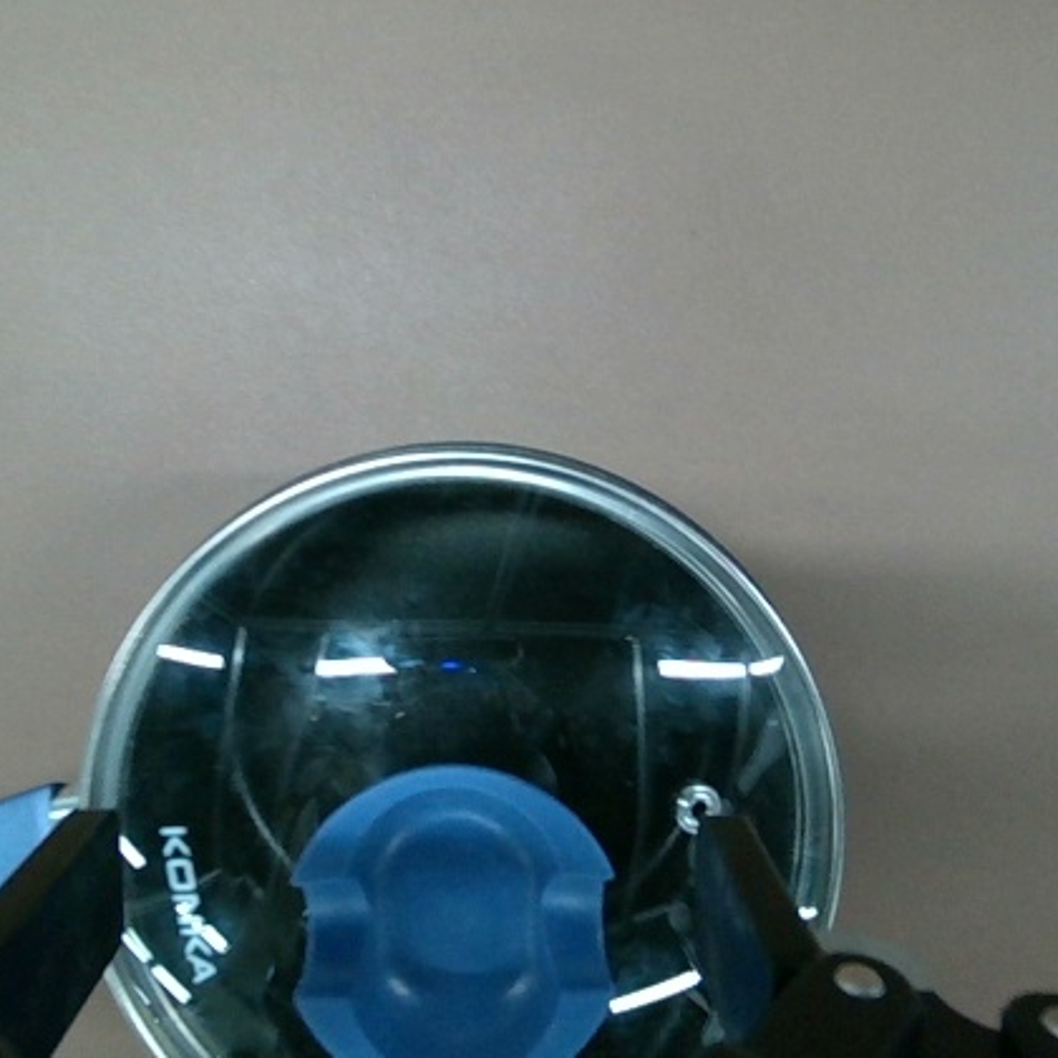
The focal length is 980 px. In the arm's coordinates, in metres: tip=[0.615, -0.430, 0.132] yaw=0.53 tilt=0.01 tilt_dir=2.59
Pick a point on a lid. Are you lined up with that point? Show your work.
Lid: at (479, 605)
Spot straight below the gripper: (415, 813)
Offset right in the image: about 0.012 m
Offset up in the image: about 0.026 m
Image right, in the arm's axes = (cos(yaw), sin(yaw)) = (cos(0.53), sin(0.53)) = (0.863, 0.506)
Image up, in the arm's axes = (-sin(yaw), cos(yaw)) = (-0.506, 0.863)
Move = offset right * image right + offset up * image up = 0.012 * (0.863, 0.506) + 0.026 * (-0.506, 0.863) = (-0.003, 0.029) m
New position = tip + move = (0.615, -0.430) + (-0.003, 0.029) = (0.612, -0.401) m
Length of the move = sqrt((-0.003)^2 + 0.029^2) = 0.029 m
Lined up (within 0.02 m)? 0.029 >= 0.02, so no
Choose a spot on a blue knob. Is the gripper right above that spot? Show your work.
Blue knob: at (452, 882)
Spot straight below the gripper: (415, 813)
Offset right in the image: about 0.006 m
Offset up in the image: about -0.014 m
Image right, in the arm's axes = (cos(yaw), sin(yaw)) = (cos(0.53), sin(0.53)) = (0.863, 0.506)
Image up, in the arm's axes = (-sin(yaw), cos(yaw)) = (-0.506, 0.863)
Move = offset right * image right + offset up * image up = 0.006 * (0.863, 0.506) + (-0.014) * (-0.506, 0.863) = (0.012, -0.009) m
New position = tip + move = (0.615, -0.430) + (0.012, -0.009) = (0.627, -0.439) m
Length of the move = sqrt(0.012^2 + (-0.009)^2) = 0.015 m
Lined up (within 0.02 m)? 0.015 < 0.02, so yes
